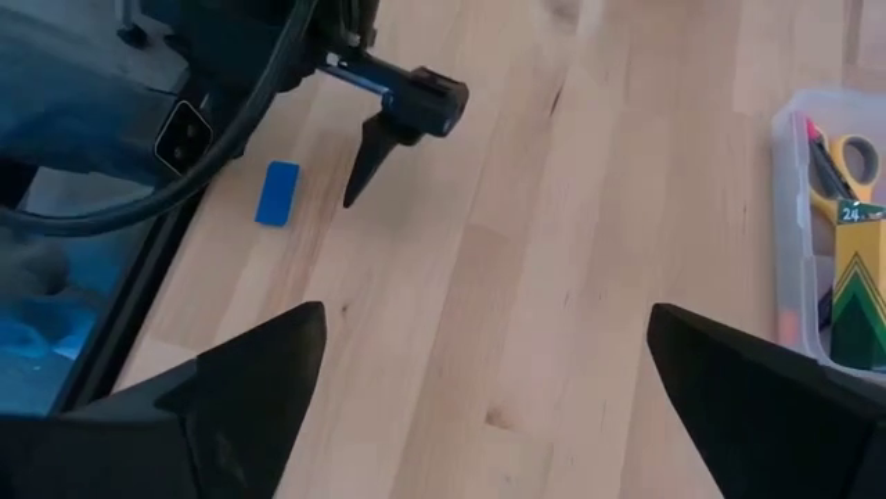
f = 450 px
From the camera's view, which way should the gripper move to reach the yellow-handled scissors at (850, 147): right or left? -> right
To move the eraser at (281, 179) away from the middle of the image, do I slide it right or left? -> left
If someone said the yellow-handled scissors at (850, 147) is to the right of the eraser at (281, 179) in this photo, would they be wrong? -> no
